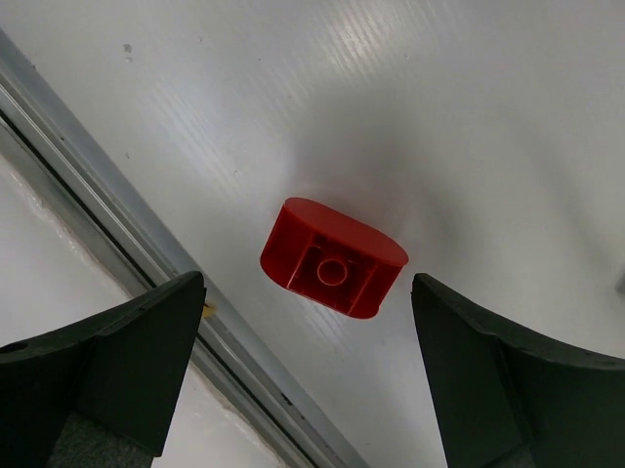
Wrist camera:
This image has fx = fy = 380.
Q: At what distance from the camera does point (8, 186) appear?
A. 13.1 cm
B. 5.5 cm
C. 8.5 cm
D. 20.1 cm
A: D.
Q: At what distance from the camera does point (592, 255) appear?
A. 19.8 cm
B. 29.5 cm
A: A.
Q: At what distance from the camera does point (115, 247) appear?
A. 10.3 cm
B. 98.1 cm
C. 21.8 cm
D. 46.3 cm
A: C.
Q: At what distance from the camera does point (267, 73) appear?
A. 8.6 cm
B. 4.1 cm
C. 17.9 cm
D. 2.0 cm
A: C.
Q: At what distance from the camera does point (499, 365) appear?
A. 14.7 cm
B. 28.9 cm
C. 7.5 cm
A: C.
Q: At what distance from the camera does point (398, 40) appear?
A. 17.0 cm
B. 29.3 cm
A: A.
